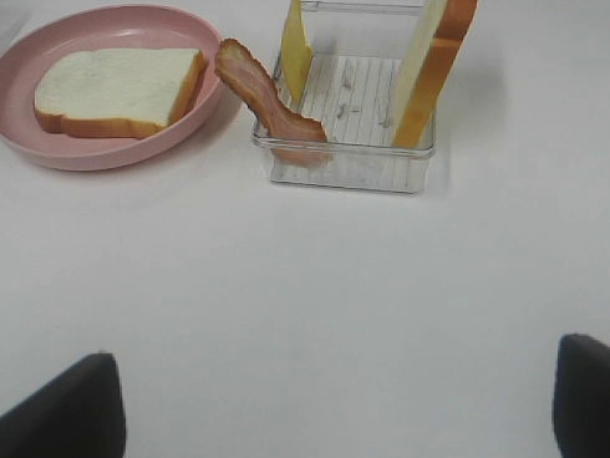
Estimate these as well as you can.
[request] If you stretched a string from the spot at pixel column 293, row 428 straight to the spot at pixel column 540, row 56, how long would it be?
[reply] Approximately 410 millimeters
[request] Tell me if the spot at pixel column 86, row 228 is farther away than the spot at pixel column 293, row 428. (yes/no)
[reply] Yes
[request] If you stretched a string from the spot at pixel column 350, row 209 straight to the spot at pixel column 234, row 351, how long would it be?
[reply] Approximately 139 millimeters
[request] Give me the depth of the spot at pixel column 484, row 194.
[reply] Approximately 464 millimeters
